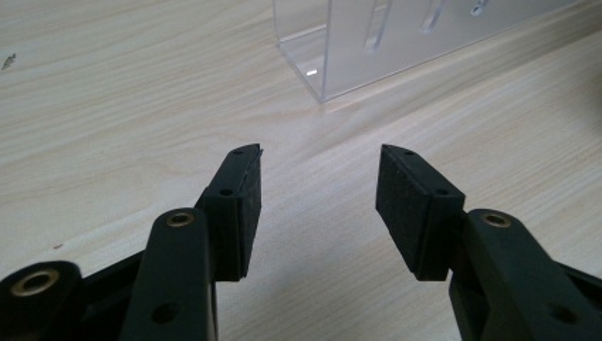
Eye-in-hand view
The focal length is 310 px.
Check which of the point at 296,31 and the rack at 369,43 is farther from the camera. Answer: the point at 296,31
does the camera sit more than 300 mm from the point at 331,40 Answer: no
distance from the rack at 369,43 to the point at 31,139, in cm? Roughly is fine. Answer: 20 cm
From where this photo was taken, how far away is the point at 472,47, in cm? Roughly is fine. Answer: 21 cm
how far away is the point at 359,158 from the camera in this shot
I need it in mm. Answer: 168 mm
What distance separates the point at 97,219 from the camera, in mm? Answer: 149 mm
